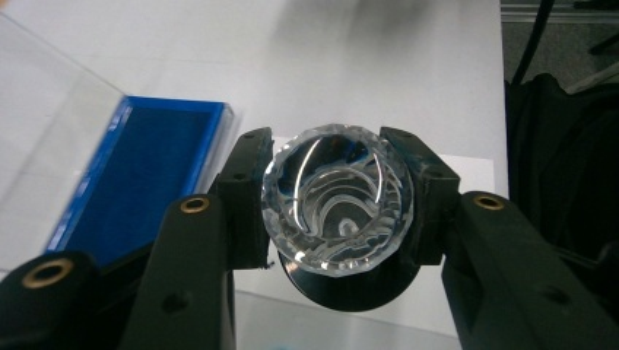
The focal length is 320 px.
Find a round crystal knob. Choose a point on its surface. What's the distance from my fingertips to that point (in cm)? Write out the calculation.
Where the fingertips would meet: pixel (323, 161), depth: about 10.8 cm
Round crystal knob: pixel (337, 184), depth: about 9.1 cm
Forward = object depth - fingertip depth = 9.1 - 10.8 = -1.7 cm
Right of the fingertips: about 0.3 cm
Down from the fingertips: about 0.7 cm
Distance = sqrt(forward^2 + right^2 + down^2) = sqrt((-1.7)^2 + 0.3^2 + 0.7^2) = 1.9 cm
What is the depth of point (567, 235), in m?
0.216
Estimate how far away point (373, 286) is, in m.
0.095
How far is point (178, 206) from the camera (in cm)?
7.7
